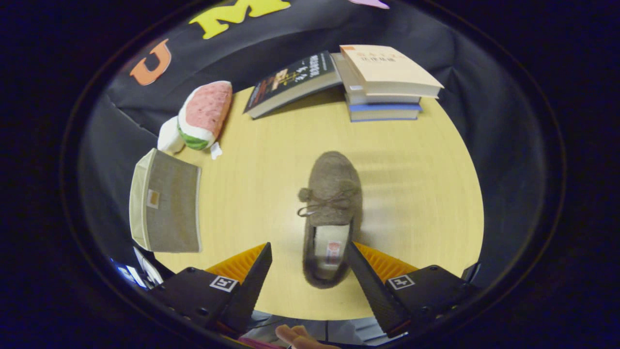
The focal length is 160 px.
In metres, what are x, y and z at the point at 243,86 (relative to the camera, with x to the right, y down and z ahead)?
(-0.327, -0.480, 0.544)

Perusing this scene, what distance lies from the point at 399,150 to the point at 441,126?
154 mm

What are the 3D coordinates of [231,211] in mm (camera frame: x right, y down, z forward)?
(-181, 84, 299)

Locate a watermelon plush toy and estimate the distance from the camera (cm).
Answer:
[203, 116], 31.1 cm

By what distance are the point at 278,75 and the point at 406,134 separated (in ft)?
1.250

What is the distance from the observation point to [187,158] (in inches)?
16.39

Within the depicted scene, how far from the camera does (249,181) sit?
1.038 ft

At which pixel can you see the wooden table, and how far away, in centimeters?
(416, 203), 22.4 centimeters

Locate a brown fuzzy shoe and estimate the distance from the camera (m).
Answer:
[332, 194], 0.204 m

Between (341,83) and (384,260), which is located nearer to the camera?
(384,260)

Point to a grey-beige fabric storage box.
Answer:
(167, 203)

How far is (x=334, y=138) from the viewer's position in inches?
12.20

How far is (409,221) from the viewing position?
0.216m

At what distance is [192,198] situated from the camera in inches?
12.76

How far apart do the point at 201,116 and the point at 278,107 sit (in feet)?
0.720

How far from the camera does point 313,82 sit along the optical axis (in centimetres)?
26.9

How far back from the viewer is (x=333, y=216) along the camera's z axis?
0.613 feet

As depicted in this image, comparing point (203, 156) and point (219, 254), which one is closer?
point (219, 254)

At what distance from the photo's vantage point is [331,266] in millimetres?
202

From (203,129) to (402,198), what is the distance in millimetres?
484

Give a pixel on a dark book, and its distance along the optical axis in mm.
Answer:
[290, 82], 294 mm
